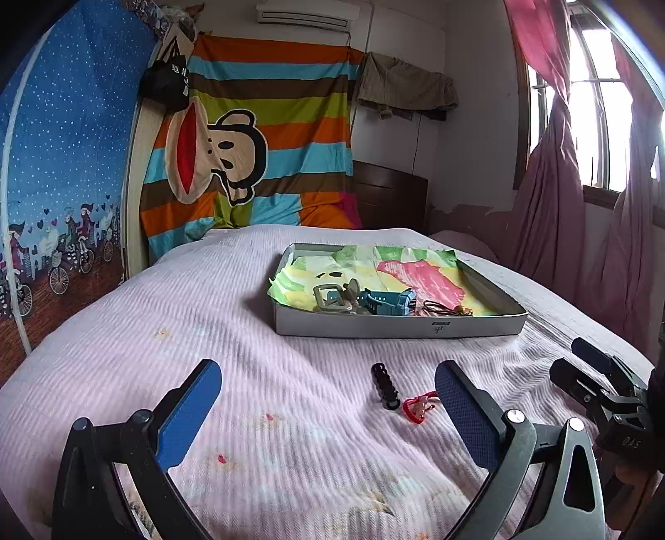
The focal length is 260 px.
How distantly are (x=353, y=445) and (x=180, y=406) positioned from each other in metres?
0.12

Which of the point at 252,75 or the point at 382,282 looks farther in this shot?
the point at 252,75

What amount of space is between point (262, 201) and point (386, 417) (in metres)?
1.37

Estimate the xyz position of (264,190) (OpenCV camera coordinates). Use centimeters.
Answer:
(-37.4, -58.4, 138.6)

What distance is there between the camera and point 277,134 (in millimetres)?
1407

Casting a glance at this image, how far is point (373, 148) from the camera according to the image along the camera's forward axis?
1662 mm

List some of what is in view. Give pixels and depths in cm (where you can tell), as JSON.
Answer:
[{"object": "blue wardrobe", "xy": [62, 166]}, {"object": "red beaded bracelet", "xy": [420, 407]}, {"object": "beige clip", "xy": [333, 297], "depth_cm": 28.7}, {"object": "black hair clip", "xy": [385, 386], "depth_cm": 22.4}, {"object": "blue watch", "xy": [389, 302]}, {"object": "pink bedspread", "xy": [249, 332], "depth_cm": 23.0}]

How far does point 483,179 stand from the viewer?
1.24m

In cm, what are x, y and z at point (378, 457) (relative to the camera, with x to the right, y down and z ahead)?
(3.1, 10.4, 13.2)

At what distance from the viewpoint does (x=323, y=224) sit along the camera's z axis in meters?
1.35

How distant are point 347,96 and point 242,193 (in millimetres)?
1056

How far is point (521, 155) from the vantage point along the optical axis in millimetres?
911

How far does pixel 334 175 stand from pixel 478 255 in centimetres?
99.0

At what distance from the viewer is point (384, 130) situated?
1.62m

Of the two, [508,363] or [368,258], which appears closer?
[508,363]

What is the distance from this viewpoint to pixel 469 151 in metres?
1.35

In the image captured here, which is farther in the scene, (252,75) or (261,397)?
(252,75)

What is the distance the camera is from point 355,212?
5.366ft
